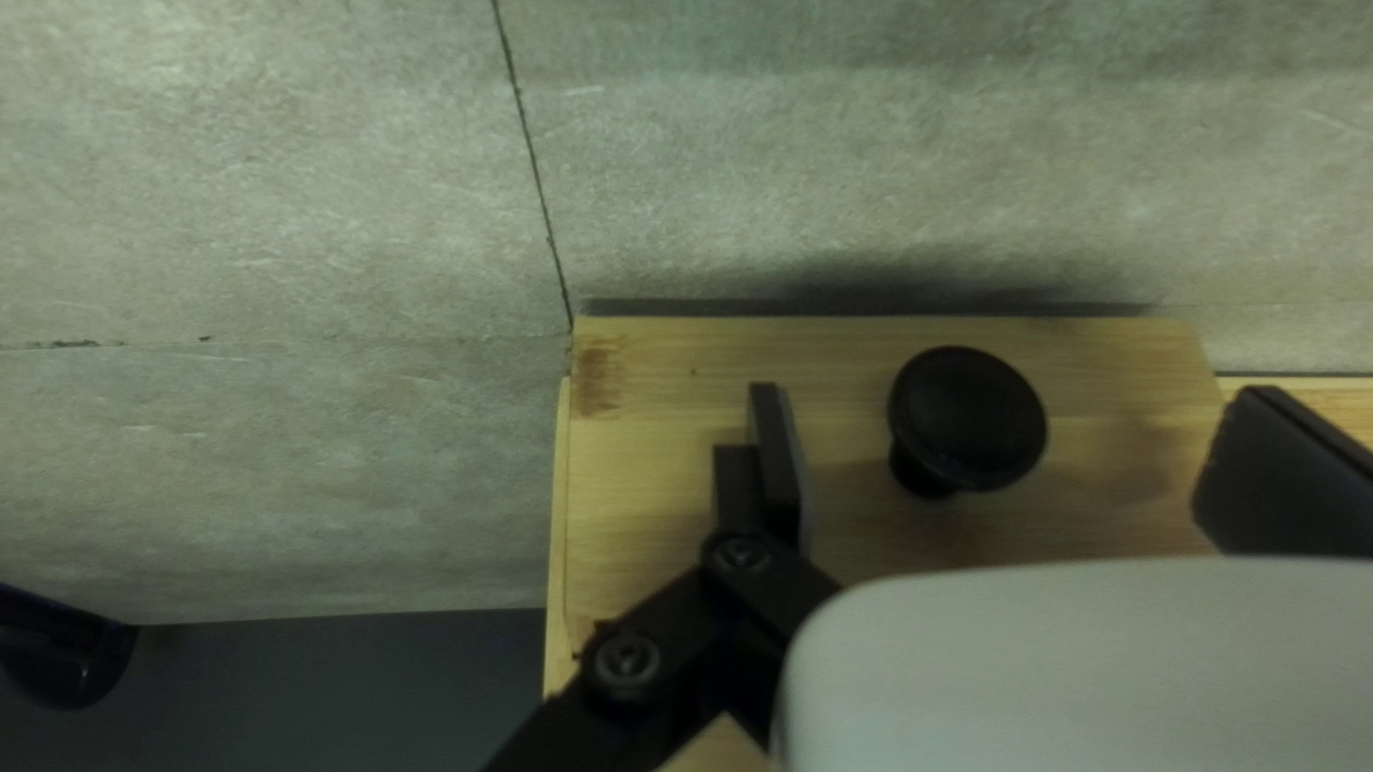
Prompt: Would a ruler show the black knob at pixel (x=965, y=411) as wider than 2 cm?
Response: yes

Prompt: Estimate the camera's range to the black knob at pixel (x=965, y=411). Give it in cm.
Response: 15.6

